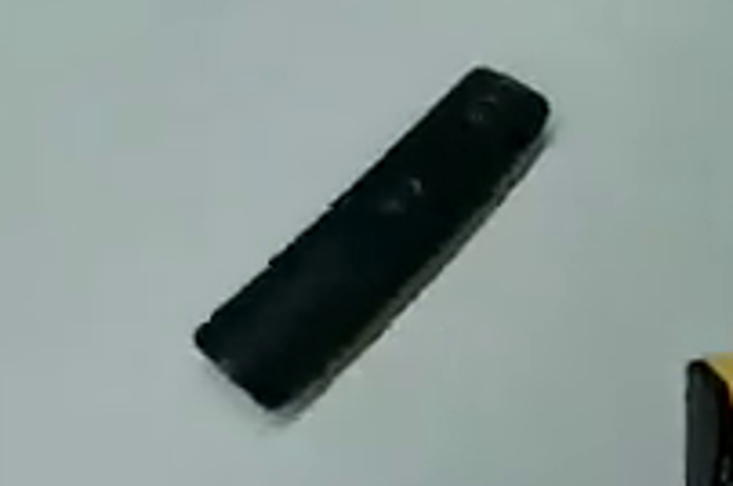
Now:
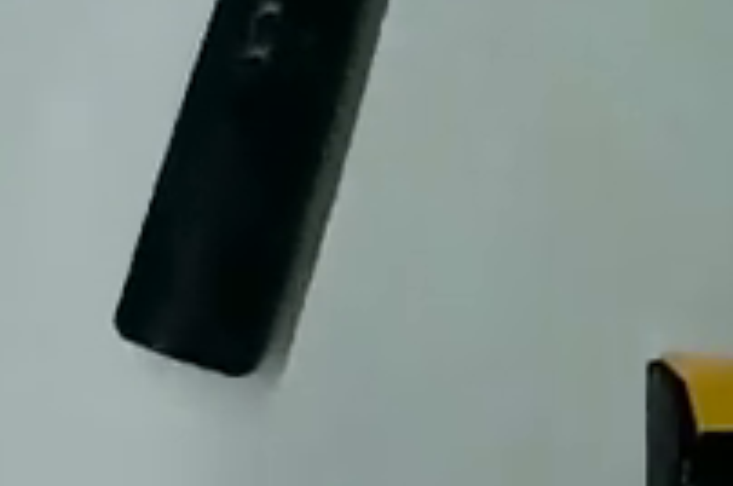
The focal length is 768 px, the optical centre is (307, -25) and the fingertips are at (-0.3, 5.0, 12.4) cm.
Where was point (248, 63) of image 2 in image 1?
[384, 209]
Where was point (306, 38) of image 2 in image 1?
[429, 214]
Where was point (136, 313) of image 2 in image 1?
[219, 333]
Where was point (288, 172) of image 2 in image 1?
[376, 287]
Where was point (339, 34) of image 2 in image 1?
[451, 218]
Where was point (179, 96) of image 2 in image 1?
[322, 210]
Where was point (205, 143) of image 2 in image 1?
[328, 242]
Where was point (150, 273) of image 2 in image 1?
[249, 308]
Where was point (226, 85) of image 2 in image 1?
[361, 215]
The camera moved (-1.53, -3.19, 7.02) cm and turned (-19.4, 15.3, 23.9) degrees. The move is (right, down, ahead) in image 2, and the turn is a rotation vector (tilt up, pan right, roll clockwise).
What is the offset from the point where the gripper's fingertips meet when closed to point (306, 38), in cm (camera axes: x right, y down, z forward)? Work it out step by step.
Match in image 1: (429, 214)
Lens distortion: too large to triangulate
Depth ≈ 19.5 cm
Right of the camera = (x − centre x) × depth ÷ focal length = (306 − 307) × 19.5 ÷ 768 = 0.0 cm
Down from the camera = (y − centre y) × depth ÷ focal length = (38 − (-25)) × 19.5 ÷ 768 = 1.6 cm
From the fingertips = (right, down, depth) − fingertips = (0.0, 1.6, 19.5) − (-0.3, 5.0, 12.4) = (0.3, -3.4, 7.1) cm
If I closed now, would that point be between the fingertips? no
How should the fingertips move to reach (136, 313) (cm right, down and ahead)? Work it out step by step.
Match in image 1: (219, 333)
Lens distortion: large, but it has little effect on this depth
Without the rotation = (219, 333) rotated by (19.4, -15.3, -23.9) degrees = (120, 110)
Parallax in y = 110 − 313 = -203 px
Pixels from centre = 110 − (-25) = 135 px
Depth = (focal length × move down − pixels from centre × move ahead) ÷ parallax = (768 × (-3.19) − 135 × 7.02) ÷ (-203) = (-2449.92 − 947.7) ÷ (-203) = -3397.62 ÷ (-203) = 16.7 cm
Right of the camera ≈ -4.1 cm
Down from the camera ≈ 8.1 cm
From the fingertips = (right, down, depth) − fingertips = (-4.1, 8.1, 16.7) − (-0.3, 5.0, 12.4) = (-3.8, 3.1, 4.3) cm
If I closed now, would that point be between the fingertips? no
